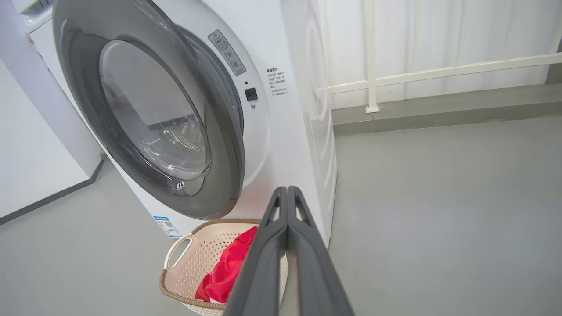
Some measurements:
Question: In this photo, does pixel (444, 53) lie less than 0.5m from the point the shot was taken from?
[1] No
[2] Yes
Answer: [1]

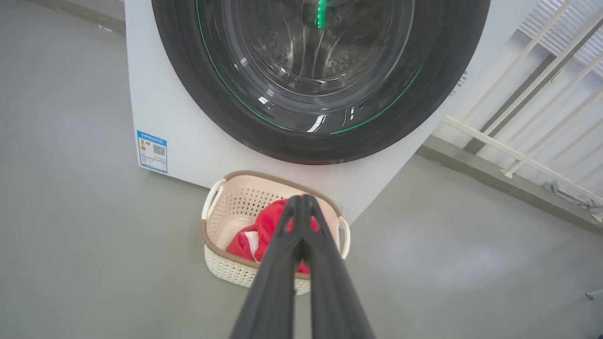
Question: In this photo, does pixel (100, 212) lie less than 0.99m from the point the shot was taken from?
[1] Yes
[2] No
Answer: [1]

